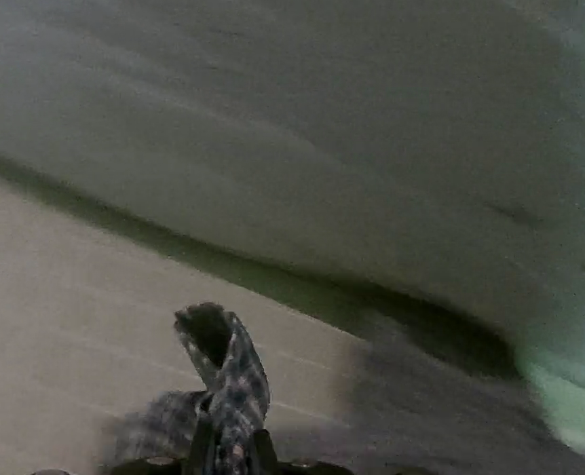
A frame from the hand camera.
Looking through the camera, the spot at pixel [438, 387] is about 362 mm away.
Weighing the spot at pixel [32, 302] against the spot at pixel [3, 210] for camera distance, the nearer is the spot at pixel [32, 302].
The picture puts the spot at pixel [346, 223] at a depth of 345 mm.
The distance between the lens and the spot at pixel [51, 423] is 244 mm.
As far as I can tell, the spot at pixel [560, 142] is 260 mm from the camera.
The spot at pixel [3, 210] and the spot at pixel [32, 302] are 108 mm apart.
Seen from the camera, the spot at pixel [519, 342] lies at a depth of 391 mm.
